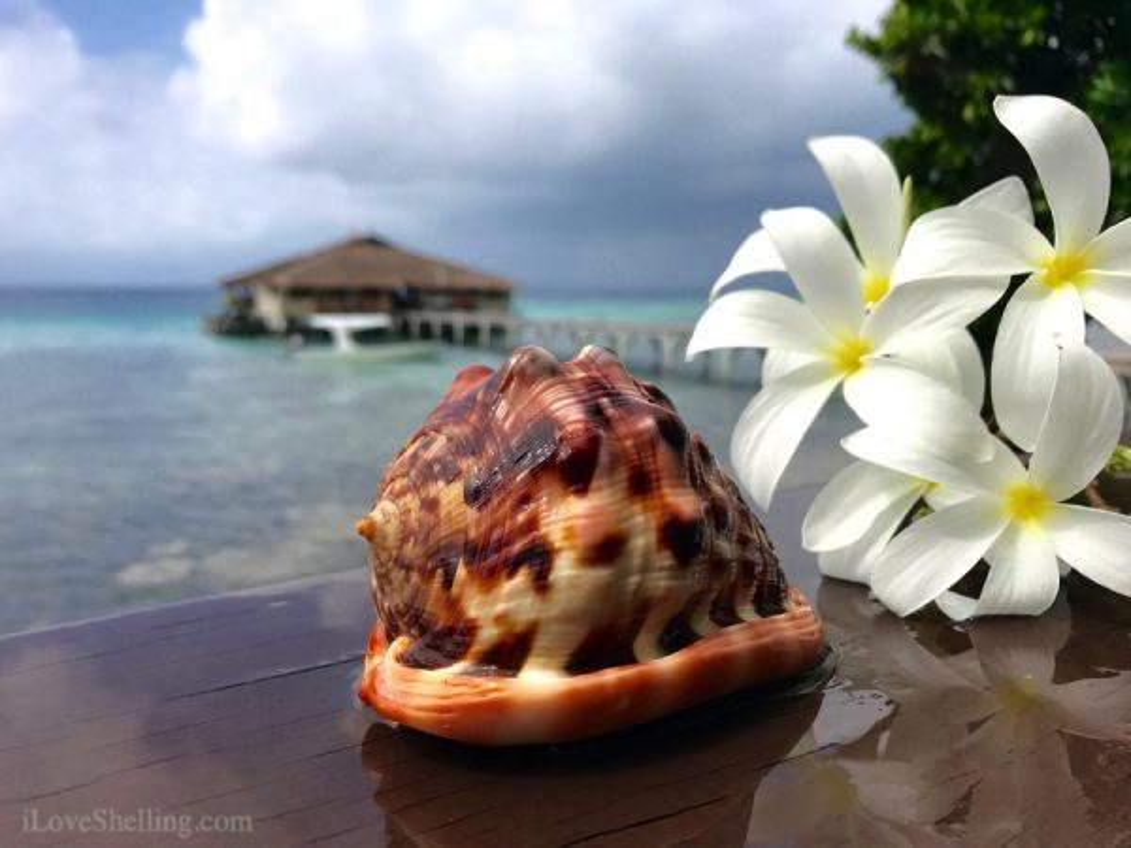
Q1. Could you tell me the width of the seashell? Tell me briefly.
A1. Looks like 107 millimeters.

Q2. camera to the white frangipani flower at (1047, 262) distance pls
Tell me briefly.
A2. Depth: 300 millimeters.

Q3. From end to end, how long is the white frangipani flower at (1047, 262)? Tell me briefly.
A3. Best guess, 83 millimeters.

Q4. How far off is the seashell from whoever took this picture? Tell me briefly.
A4. Somewhere near 291 millimeters.

